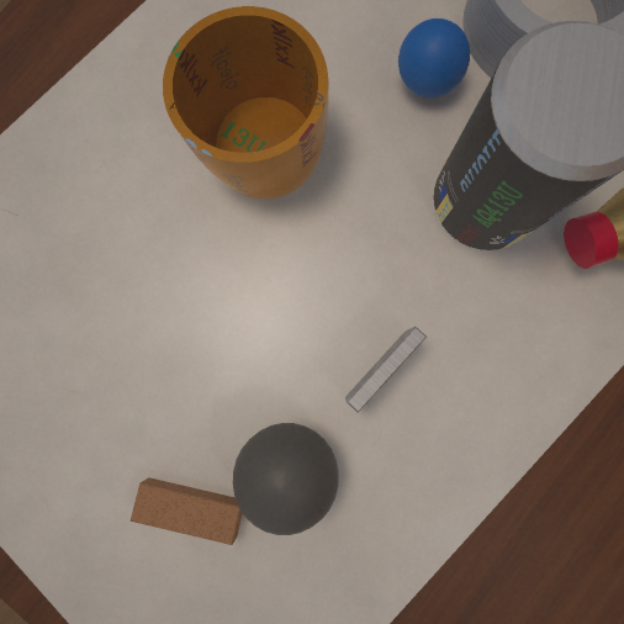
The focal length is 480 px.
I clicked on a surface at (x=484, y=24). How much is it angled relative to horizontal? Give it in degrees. 90
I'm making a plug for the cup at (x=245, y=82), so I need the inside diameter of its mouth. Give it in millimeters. 73
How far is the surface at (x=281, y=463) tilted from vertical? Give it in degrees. 65
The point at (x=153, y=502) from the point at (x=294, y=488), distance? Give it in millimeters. 94
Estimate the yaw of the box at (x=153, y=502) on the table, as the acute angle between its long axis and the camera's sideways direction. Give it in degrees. 12
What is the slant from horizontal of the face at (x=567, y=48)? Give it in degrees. 0
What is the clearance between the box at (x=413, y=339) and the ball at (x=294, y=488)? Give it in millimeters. 23
